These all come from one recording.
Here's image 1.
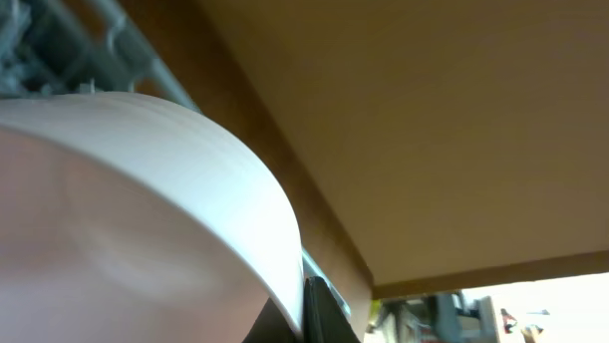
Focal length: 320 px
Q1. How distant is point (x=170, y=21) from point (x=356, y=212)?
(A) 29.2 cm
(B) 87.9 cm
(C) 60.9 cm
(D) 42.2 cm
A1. (D)

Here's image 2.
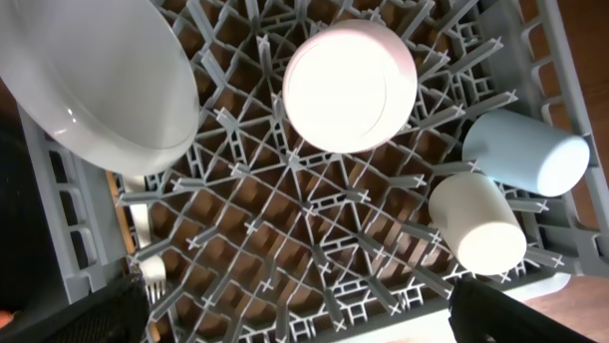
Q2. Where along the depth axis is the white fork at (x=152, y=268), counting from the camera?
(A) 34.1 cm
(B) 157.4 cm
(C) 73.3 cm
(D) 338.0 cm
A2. (A)

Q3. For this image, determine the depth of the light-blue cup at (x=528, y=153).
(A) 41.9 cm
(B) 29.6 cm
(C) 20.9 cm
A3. (B)

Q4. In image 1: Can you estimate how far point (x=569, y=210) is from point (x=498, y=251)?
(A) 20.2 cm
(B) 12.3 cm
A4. (B)

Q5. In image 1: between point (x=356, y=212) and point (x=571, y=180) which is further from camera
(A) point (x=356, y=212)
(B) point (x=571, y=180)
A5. (A)

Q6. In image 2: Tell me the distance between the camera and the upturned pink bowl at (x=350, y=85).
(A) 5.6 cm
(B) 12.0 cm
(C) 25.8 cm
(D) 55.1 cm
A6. (C)

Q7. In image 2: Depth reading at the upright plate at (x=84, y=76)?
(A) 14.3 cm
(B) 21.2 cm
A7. (B)

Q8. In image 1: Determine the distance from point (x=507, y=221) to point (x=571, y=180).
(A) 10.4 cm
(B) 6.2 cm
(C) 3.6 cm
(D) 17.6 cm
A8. (A)

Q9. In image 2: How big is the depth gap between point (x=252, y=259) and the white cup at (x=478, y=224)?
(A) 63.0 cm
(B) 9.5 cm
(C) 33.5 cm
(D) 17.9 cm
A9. (B)

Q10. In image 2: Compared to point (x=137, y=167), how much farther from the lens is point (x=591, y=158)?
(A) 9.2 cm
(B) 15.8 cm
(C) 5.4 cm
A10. (C)

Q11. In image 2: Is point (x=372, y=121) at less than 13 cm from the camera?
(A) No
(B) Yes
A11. (A)

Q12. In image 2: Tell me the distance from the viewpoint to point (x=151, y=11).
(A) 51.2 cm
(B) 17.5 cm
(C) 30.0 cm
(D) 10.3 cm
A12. (C)

